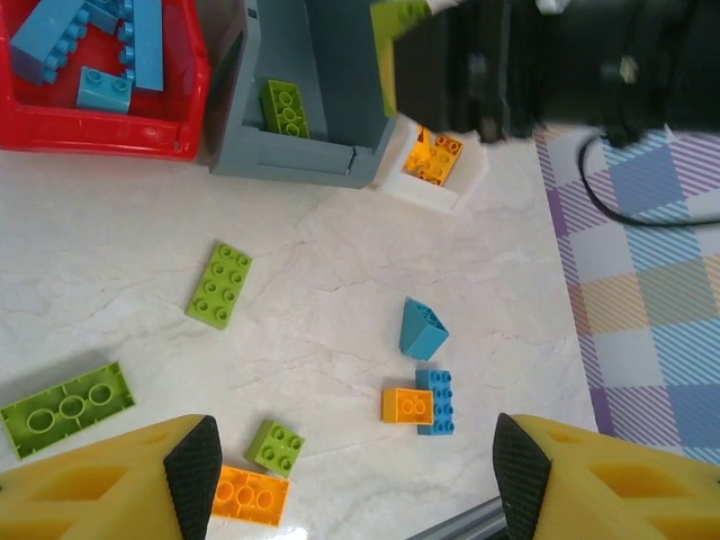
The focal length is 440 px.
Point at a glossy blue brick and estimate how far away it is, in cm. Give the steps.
Position in the image: (435, 381)
Opposite edges: (433, 371), (436, 435)
Size in the image = √((436 - 433)² + (435 - 371)²) = 64 px
Real size ≈ 6.1 cm
Depth = focal length × real size / size in the image = 440 × 6.1 / 64 = 41.9 cm
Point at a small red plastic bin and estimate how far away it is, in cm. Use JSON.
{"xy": [41, 118], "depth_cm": 26.5}
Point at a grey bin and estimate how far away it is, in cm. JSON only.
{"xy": [311, 44], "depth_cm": 47.5}
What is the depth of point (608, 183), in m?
0.72
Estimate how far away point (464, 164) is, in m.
0.51
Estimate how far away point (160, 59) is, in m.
0.32
